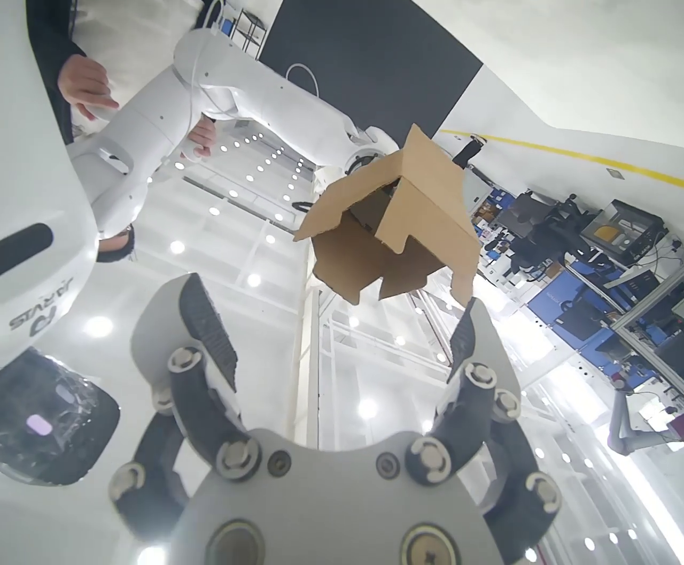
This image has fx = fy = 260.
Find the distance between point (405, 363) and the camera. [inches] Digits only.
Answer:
308
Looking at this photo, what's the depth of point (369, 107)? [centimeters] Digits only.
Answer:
99
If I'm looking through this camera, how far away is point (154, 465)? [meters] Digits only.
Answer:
0.07
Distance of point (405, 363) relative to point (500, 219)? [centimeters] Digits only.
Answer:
503
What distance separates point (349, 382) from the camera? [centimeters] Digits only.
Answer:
689
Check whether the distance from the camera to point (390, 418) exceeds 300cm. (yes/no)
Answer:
yes
